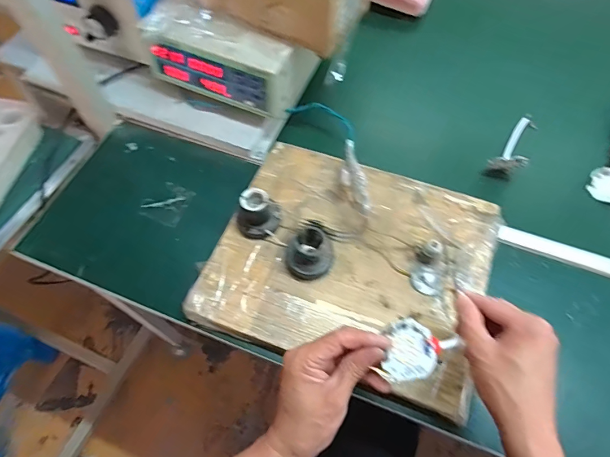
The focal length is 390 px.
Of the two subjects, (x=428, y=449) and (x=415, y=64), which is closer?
(x=428, y=449)

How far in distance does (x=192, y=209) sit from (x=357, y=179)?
0.23 m

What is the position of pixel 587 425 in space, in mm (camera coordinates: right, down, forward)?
(308, 215, 425)

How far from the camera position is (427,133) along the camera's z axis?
50.50 inches

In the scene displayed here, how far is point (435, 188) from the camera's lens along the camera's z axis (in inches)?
21.15

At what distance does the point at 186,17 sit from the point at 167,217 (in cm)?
27.2

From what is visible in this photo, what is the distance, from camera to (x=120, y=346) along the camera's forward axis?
46.58 inches

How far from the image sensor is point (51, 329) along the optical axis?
1175 mm

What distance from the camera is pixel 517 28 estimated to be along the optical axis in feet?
3.58

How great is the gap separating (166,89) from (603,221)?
28.97 inches

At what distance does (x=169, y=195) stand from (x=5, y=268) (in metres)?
0.91

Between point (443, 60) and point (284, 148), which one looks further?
point (443, 60)

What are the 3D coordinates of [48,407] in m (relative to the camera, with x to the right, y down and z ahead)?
(-0.729, 0.509, 1.108)

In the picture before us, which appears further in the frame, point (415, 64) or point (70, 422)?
point (415, 64)

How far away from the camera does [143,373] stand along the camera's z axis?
3.687ft

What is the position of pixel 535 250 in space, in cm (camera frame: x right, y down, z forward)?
(30.2, 2.8, 51.0)

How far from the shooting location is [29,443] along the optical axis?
105.3 cm

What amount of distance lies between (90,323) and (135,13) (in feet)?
3.29

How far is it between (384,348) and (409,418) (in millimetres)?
139

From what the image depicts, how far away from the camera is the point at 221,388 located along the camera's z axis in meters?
1.11

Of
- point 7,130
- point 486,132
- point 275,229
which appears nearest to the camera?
point 275,229

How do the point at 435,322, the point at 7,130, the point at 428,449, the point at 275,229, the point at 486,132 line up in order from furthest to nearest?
1. the point at 486,132
2. the point at 428,449
3. the point at 7,130
4. the point at 275,229
5. the point at 435,322

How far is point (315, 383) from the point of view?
337mm
